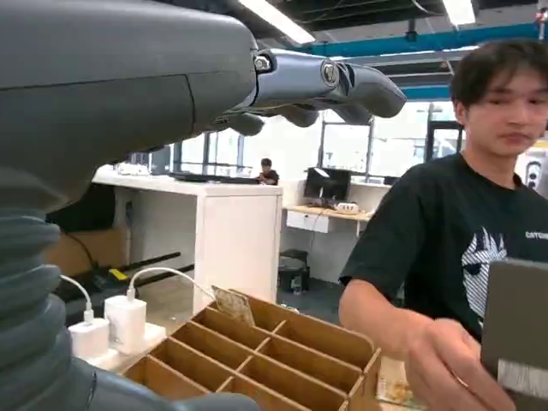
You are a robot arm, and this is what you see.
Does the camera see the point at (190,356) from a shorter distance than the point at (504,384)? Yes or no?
No.
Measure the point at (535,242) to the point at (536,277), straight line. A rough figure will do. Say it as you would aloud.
Forty-nine centimetres.
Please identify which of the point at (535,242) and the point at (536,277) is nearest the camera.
The point at (536,277).
